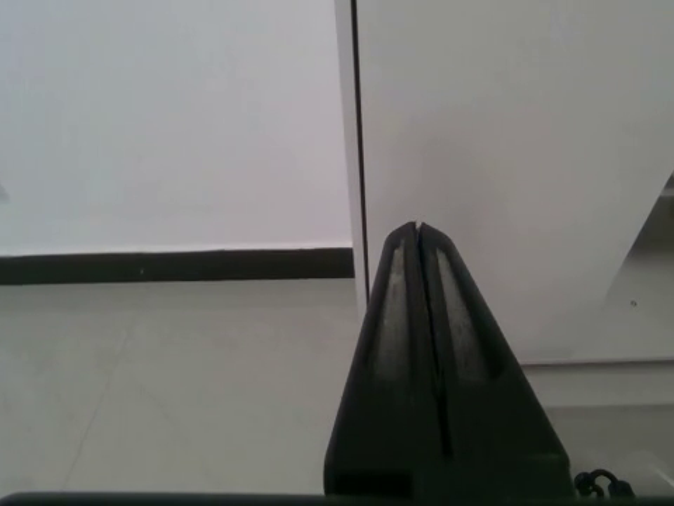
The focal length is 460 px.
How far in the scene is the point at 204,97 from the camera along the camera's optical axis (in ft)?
1.598

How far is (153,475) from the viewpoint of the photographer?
510 mm

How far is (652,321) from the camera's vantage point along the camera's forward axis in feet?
1.479

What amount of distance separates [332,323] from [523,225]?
0.349 meters

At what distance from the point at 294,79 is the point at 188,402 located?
38.9 centimetres

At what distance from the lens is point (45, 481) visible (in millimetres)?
520

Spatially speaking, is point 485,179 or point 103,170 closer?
point 485,179

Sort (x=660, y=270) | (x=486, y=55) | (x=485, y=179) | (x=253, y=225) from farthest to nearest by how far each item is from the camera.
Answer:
(x=253, y=225), (x=660, y=270), (x=485, y=179), (x=486, y=55)

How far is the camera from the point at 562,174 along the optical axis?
10.62 inches

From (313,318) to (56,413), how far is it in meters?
0.323

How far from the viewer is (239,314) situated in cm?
62.6

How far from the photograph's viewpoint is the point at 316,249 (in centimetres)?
61.6

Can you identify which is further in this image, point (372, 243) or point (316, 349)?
point (316, 349)

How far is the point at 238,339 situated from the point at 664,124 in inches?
20.20

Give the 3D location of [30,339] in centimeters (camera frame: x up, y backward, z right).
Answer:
(-11.5, -63.4, -40.4)

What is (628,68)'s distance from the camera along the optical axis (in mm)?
222

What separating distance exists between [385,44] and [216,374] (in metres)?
0.469

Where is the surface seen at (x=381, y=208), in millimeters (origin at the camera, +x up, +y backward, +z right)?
(28, -293, 28)

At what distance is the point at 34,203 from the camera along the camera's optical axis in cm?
59.4

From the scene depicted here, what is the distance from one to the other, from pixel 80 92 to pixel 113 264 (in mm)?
242

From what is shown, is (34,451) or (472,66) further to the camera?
(34,451)

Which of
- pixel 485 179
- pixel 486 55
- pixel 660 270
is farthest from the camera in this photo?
pixel 660 270

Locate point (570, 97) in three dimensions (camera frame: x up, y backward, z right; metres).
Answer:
(0.084, -0.235, 0.125)
